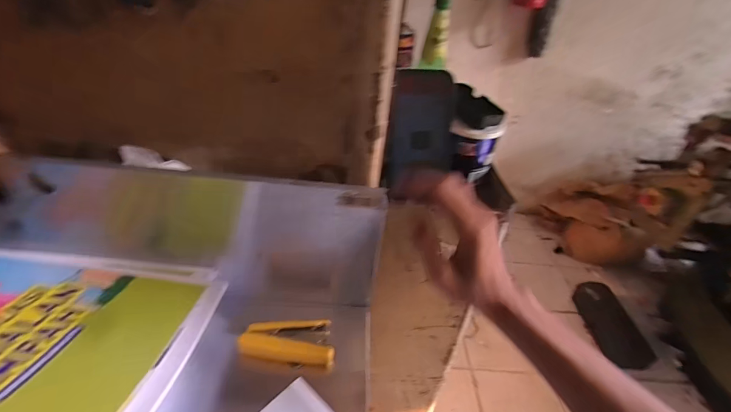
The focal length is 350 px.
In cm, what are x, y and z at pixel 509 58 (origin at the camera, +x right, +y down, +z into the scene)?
(73.1, -74.7, 177.6)

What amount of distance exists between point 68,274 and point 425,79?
18.36 inches

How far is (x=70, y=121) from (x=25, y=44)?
7.2cm

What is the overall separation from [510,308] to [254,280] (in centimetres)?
31.5

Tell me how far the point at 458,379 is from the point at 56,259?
1.267m

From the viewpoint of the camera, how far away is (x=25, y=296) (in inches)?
13.66

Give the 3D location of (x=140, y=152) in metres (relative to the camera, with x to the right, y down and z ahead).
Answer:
(-0.225, -0.054, 0.350)

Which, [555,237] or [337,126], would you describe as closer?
[337,126]

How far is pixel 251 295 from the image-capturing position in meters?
0.457

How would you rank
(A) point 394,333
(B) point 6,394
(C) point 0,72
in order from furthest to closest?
(A) point 394,333, (C) point 0,72, (B) point 6,394

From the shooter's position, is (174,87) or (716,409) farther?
(716,409)

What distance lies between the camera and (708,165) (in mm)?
1208

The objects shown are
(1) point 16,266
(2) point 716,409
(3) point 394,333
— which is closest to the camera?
(1) point 16,266

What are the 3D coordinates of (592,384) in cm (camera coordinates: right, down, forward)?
(18.5, 14.6, 28.6)

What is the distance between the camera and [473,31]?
1.685 m

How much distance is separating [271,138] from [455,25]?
1644mm

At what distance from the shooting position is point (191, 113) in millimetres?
346

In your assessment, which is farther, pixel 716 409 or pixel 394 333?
pixel 716 409

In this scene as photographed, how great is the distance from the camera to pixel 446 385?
4.110ft

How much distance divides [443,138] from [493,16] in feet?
4.831

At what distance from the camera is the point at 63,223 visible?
421 mm

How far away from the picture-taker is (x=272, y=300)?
46.2 centimetres

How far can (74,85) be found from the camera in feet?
1.081
